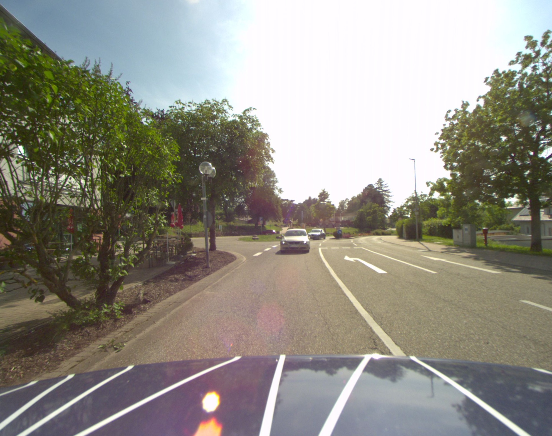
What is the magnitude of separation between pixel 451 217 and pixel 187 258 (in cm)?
1841

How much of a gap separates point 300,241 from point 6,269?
13.8 meters

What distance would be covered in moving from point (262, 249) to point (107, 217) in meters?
14.9

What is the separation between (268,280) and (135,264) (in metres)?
4.26

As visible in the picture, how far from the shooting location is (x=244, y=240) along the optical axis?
29.1 m

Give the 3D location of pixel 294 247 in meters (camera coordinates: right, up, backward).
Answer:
(1.15, -1.85, -15.59)

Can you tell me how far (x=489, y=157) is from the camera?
599 inches

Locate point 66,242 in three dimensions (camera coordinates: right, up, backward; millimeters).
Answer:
(-2781, -336, -3439)

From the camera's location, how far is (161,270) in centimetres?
852

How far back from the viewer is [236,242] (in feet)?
87.4

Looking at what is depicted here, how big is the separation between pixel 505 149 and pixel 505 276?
8.64 metres

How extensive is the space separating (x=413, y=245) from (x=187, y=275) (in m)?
17.2

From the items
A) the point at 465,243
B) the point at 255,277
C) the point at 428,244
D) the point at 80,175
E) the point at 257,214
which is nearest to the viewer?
the point at 80,175

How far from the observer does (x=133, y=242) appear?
5018 mm

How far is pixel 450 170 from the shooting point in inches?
669

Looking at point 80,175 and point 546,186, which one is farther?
point 546,186

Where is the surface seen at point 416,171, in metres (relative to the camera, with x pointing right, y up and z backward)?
(12.75, 4.21, -22.82)

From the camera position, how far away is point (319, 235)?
106 feet

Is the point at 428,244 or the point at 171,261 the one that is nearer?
the point at 171,261

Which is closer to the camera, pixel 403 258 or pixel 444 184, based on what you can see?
pixel 403 258

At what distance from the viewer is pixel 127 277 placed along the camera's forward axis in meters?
3.86

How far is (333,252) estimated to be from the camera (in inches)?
616

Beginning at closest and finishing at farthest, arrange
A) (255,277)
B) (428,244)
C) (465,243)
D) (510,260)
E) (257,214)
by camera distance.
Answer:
(255,277), (510,260), (465,243), (428,244), (257,214)
